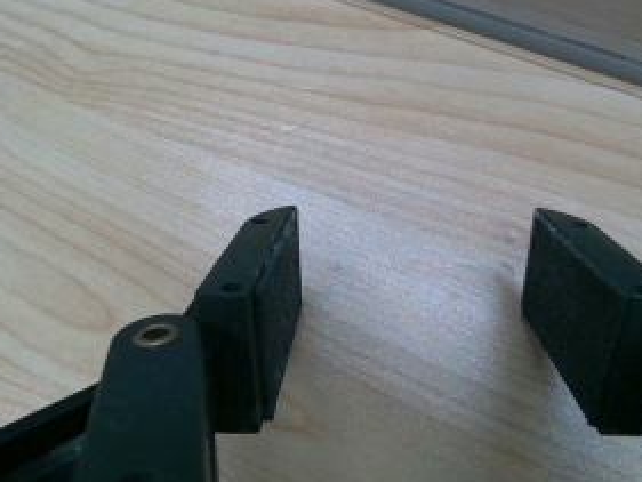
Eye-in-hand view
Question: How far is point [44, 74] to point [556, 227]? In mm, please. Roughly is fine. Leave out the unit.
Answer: 146

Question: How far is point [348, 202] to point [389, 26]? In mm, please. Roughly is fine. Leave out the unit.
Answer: 65

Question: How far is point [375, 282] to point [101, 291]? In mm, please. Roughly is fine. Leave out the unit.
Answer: 60

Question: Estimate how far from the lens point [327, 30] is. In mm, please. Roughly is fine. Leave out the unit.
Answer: 150

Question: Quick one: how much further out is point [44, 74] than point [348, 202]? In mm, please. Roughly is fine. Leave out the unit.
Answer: 30

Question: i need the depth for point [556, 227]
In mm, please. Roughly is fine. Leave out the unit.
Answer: 76

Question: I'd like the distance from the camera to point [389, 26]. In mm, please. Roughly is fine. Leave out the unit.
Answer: 149

